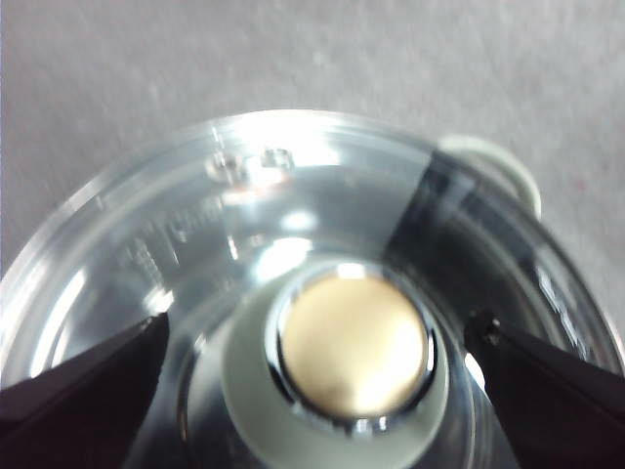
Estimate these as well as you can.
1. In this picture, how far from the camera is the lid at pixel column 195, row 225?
The depth is 22.9 centimeters.
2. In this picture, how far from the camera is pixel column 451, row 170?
The depth is 22.8 centimeters.
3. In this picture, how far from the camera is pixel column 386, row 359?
The depth is 12.1 centimeters.
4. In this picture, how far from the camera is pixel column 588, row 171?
The depth is 41.5 centimeters.
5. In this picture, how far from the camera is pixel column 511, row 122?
The depth is 43.1 centimeters.
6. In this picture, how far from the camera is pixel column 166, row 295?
The depth is 23.3 centimeters.
